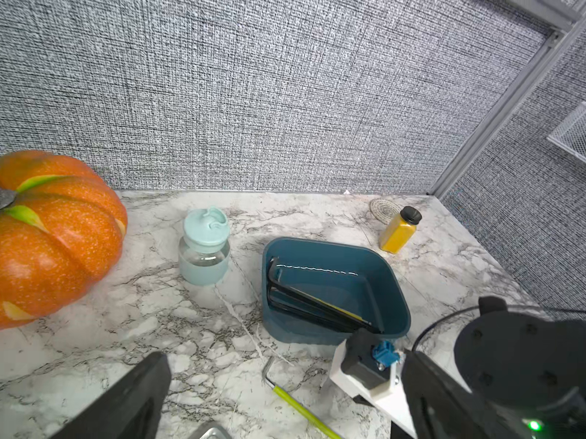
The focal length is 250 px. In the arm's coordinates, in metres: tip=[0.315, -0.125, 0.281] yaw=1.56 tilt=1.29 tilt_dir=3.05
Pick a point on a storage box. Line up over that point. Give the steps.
Storage box: pixel (393, 292)
Where the gripper would land: below the image
Gap right in the image ≈ 0.265 m
Gap up in the image ≈ 0.199 m
Image right, in the arm's axes = (cos(yaw), sin(yaw)) = (cos(1.56), sin(1.56)) = (0.011, 1.000)
Image up, in the arm's axes = (-sin(yaw), cos(yaw)) = (-1.000, 0.011)
Move = gap right · image right + gap up · image up = 0.265 · (0.011, 1.000) + 0.199 · (-1.000, 0.011) = (-0.196, 0.267) m
New position = tip + move = (0.315, -0.125) + (-0.196, 0.267) = (0.119, 0.142) m
Distance to move = √((-0.196)² + 0.267²) = 0.331 m
Lined up to begin with (within 0.02 m)? 0.331 ≥ 0.02, so no
